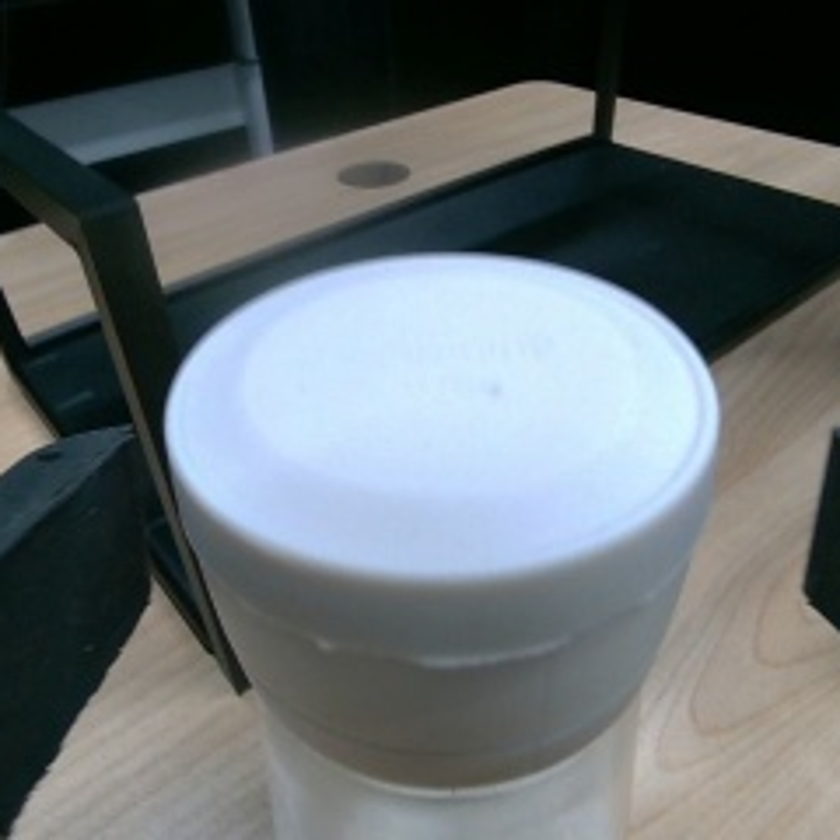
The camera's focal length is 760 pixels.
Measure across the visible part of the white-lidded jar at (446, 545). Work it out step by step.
True span ≈ 4.6 cm
Opposite edges: (190, 545), (694, 545)
Span in the image = 694 − 190 = 504 px
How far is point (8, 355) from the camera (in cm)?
31.8
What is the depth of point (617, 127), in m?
0.57
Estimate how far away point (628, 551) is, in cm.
6.3
